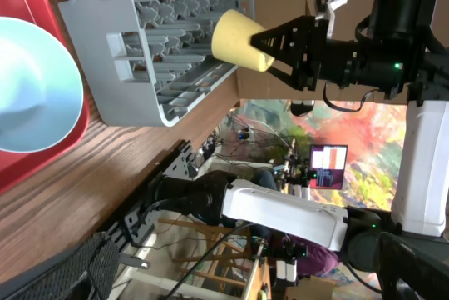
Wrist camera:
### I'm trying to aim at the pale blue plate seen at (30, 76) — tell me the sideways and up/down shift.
23.1 cm to the left, 1.8 cm up

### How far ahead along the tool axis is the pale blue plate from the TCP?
about 22.0 cm

